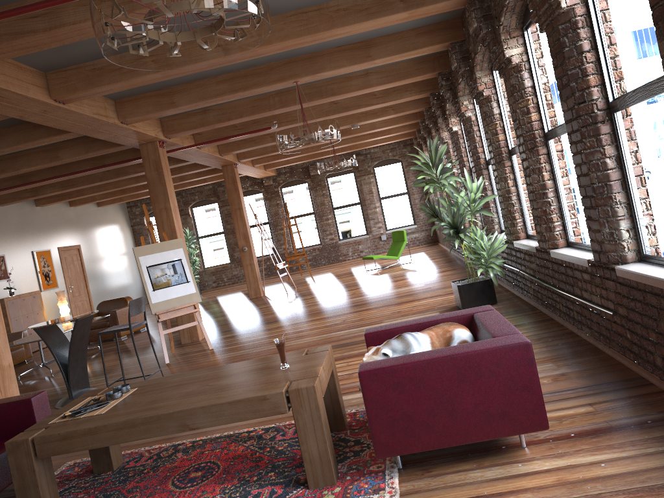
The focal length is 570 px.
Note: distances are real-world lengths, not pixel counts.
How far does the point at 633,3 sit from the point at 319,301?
771 cm

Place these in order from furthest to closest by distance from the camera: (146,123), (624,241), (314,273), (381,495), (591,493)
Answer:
(314,273) → (146,123) → (624,241) → (381,495) → (591,493)

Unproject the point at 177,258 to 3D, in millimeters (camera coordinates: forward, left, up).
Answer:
(7974, 2147, -499)

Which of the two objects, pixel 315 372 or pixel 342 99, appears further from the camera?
pixel 342 99

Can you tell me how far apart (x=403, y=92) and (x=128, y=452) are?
23.9 feet

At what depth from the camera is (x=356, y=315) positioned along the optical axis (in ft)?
26.2

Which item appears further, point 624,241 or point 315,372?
point 624,241

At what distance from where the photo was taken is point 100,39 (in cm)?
247

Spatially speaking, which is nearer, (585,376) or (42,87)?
(585,376)

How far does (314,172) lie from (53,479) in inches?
574

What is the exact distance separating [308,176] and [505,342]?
15.1 metres

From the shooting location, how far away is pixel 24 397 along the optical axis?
13.2ft

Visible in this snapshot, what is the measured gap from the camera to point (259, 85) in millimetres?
6987

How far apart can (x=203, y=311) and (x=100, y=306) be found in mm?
2125

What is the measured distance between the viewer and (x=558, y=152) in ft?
16.2

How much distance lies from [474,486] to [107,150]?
7664mm

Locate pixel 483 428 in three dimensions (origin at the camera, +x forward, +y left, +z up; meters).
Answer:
(2.81, -0.74, -1.01)

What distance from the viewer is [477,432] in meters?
2.81

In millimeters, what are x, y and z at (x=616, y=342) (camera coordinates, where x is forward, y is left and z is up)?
(4020, -1995, -842)

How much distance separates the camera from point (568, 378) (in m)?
3.84

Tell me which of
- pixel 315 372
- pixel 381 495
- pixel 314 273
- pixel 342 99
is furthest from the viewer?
pixel 314 273

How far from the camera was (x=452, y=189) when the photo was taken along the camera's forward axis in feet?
21.7

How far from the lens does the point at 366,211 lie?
17.6m
